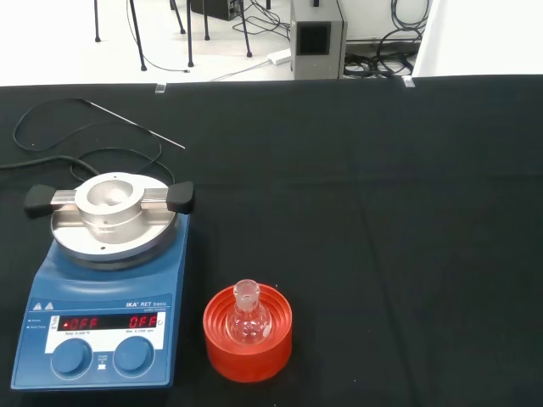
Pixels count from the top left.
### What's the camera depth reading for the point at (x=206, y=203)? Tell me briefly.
About 30.3 inches.

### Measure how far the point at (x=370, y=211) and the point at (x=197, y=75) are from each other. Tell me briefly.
About 78.4 inches.

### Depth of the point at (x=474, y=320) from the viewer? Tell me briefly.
Approximately 24.1 inches.

